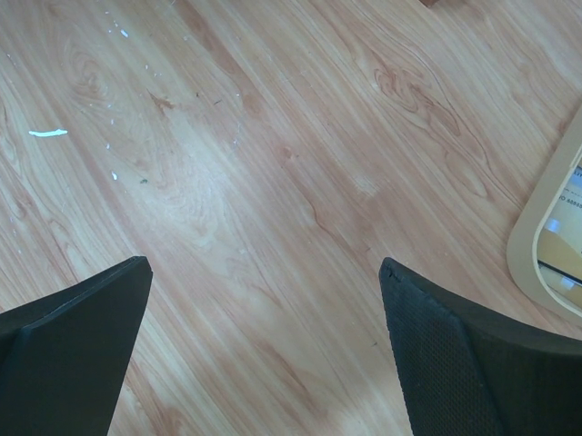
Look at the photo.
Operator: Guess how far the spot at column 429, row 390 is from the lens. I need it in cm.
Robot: 10.1 centimetres.
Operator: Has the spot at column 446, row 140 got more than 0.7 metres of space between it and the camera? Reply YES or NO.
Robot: NO.
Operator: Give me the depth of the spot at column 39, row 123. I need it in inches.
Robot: 12.5 inches.
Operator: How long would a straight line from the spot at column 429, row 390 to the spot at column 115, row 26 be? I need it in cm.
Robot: 36.0 centimetres.
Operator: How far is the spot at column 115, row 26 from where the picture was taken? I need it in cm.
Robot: 32.8 centimetres.
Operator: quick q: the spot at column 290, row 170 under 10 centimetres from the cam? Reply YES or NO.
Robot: NO.
